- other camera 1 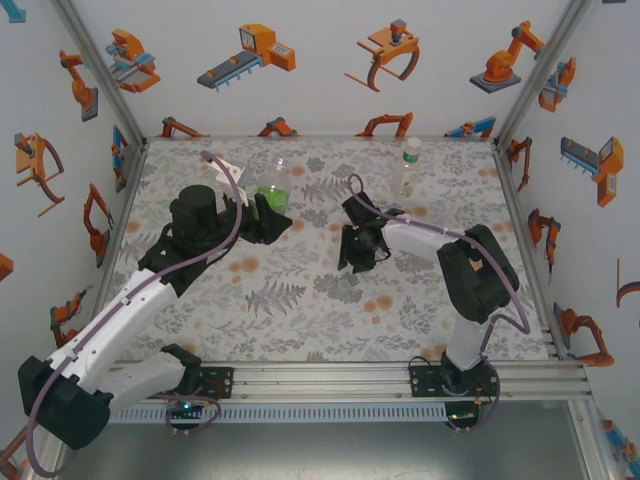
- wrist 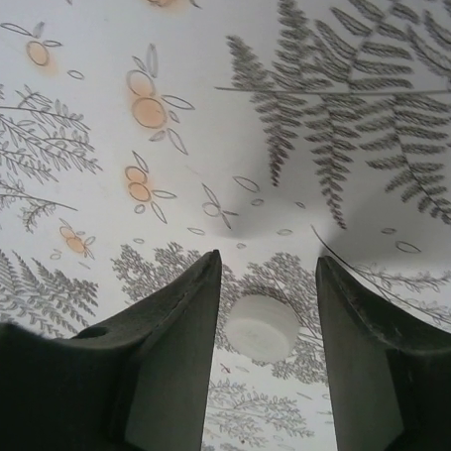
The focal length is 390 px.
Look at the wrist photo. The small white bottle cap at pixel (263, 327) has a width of 3 centimetres.
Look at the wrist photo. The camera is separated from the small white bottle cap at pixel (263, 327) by 17 centimetres.
